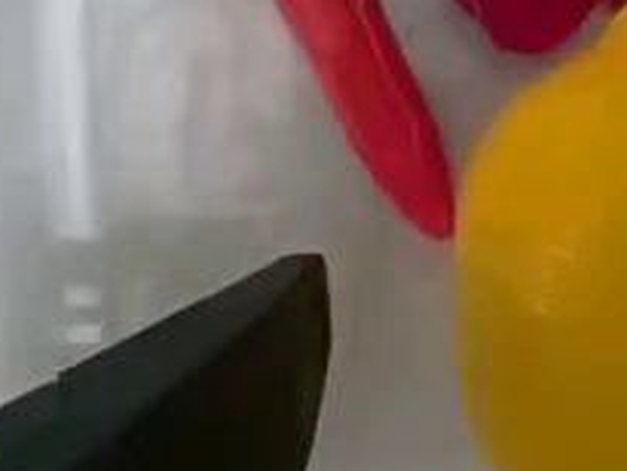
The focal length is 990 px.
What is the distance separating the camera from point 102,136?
136 millimetres

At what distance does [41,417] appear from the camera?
7.7 cm

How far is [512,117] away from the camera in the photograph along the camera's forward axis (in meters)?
0.101

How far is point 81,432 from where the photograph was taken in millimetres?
74

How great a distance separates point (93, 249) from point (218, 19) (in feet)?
0.110

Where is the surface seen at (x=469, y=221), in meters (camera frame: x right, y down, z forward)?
(0.016, -0.001, 0.101)

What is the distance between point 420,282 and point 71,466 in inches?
2.84

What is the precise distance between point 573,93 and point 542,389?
0.029 metres

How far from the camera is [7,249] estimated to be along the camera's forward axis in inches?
5.42

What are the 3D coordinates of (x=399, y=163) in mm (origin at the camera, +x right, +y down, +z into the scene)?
(11, -9, 127)

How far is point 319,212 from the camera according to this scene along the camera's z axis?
135 mm

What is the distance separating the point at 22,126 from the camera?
0.448 ft

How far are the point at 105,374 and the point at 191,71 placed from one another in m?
0.060

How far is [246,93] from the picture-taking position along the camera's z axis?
0.442ft

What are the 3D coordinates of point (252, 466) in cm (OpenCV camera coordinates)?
(-0.5, 2.0, 9.2)

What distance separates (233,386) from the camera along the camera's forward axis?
88 mm

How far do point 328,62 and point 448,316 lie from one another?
3.8 cm
